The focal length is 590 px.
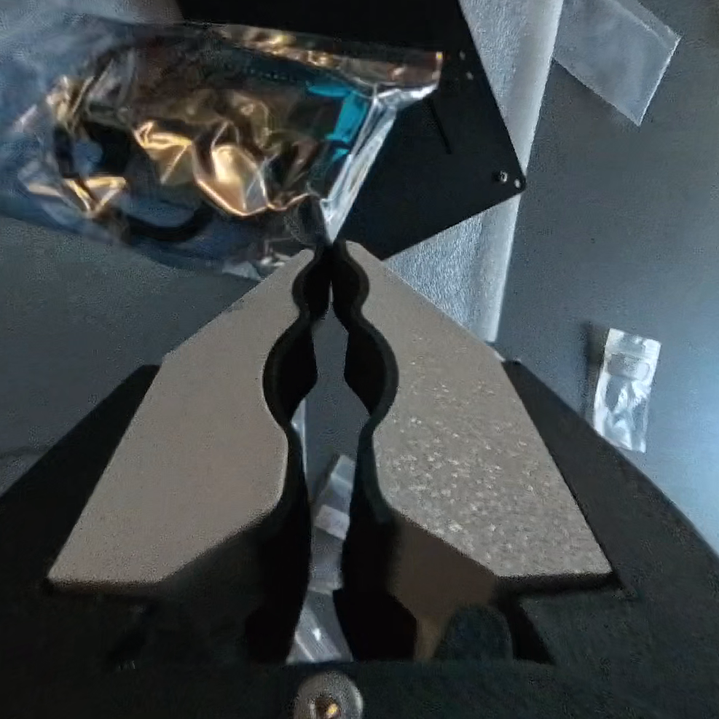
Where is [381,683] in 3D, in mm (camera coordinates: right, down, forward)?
(2, 28, 55)

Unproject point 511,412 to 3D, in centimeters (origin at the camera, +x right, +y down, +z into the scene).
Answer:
(2.2, 0.7, 8.8)

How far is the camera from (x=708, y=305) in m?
0.362

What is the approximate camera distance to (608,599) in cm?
6.7

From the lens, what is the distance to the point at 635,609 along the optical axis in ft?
0.216

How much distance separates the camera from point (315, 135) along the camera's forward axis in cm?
18.2

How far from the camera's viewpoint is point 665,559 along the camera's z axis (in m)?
0.071

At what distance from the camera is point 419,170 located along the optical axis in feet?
0.874

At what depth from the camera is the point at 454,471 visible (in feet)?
0.260

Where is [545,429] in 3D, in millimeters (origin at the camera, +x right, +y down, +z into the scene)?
(26, 9, 86)

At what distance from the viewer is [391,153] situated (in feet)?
0.849

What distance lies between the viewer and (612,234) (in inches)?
12.90
